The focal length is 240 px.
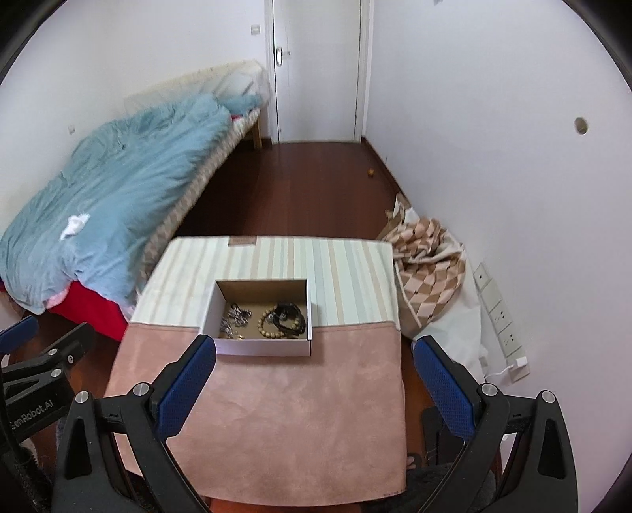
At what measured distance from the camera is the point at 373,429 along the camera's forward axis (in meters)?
0.318

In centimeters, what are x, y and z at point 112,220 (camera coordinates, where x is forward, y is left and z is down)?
(46.3, 52.5, -12.5)

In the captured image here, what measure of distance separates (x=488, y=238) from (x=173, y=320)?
38.23 inches

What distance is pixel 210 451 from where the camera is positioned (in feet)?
0.928

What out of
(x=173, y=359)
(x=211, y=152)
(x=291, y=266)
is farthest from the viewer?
(x=211, y=152)

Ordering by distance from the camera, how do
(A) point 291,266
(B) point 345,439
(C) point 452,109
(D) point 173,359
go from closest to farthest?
(B) point 345,439 → (D) point 173,359 → (A) point 291,266 → (C) point 452,109

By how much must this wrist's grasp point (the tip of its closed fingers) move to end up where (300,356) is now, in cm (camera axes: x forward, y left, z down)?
(27.8, 2.6, 11.7)

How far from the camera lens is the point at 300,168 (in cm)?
185.3

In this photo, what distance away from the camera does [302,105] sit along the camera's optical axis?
198.9 centimetres

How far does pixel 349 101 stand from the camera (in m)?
1.963

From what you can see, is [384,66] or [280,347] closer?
[280,347]

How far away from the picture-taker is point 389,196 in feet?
5.200

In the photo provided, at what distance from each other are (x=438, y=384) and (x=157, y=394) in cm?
10.8

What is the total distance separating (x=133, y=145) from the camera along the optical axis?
1166 mm

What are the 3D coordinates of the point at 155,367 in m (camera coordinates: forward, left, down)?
(0.372, 0.308, 0.192)

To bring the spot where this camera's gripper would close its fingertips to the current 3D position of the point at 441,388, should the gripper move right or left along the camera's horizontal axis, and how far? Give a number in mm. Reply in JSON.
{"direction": "right", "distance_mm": 51}

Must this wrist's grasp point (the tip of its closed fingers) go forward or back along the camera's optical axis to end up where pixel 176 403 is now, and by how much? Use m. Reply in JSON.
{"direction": "back", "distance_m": 0.060}

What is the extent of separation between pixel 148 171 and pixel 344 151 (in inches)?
73.69

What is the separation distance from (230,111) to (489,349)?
2.153 metres

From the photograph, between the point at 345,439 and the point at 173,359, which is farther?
the point at 173,359

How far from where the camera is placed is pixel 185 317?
453 millimetres

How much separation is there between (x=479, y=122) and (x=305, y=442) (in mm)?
1056

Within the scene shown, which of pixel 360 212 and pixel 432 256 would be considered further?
pixel 360 212

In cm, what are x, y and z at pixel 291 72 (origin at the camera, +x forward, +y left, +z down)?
(171.3, 21.1, -182.8)

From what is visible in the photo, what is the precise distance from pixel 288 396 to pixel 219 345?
141 mm

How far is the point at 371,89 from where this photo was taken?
1800 mm

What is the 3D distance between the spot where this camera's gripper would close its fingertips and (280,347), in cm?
26.7
